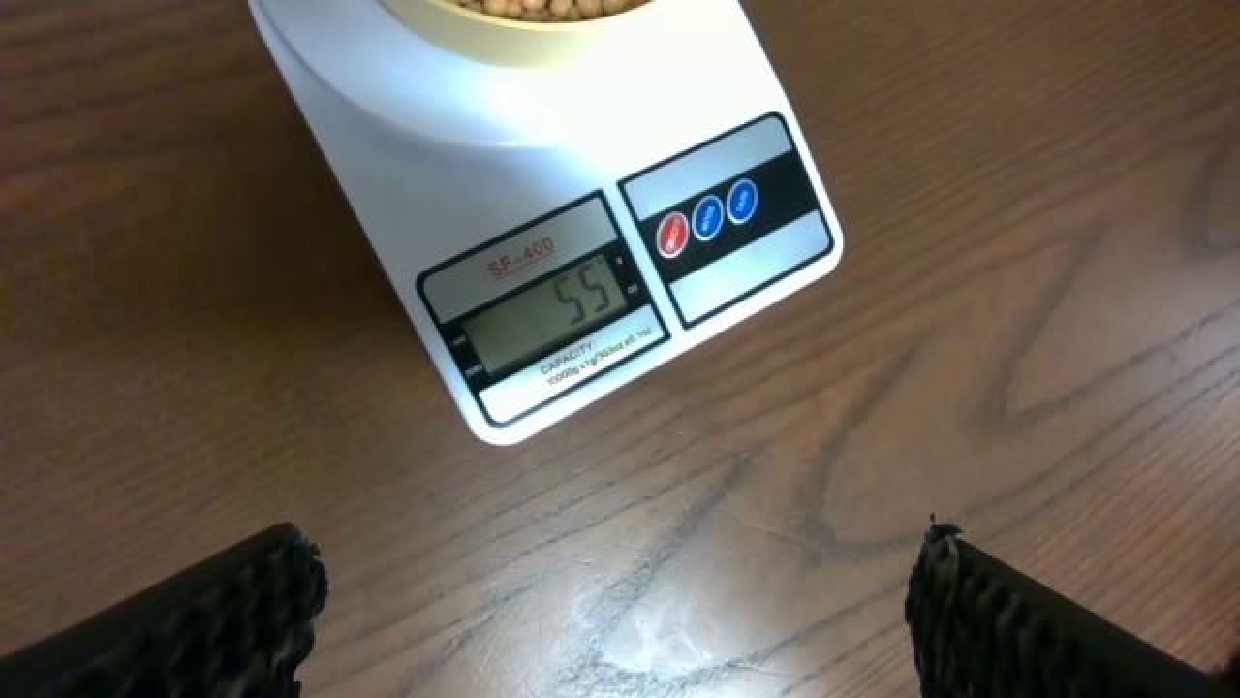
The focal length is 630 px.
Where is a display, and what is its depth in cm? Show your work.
Location: (514, 330)
Endpoints: (475, 350), (615, 280)
Apparent span = sqrt((615 - 475)^2 + (350 - 280)^2) = 157 px
True span ≈ 5.1 cm
Distance = focal length * true span / apparent span = 630 * 5.1 / 157 = 20.5 cm
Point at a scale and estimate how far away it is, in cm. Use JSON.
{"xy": [588, 196], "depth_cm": 20.8}
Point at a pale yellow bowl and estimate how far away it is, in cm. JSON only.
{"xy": [500, 41], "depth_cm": 15.4}
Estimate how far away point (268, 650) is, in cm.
8.6
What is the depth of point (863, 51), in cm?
26.0
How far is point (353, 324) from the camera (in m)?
0.210
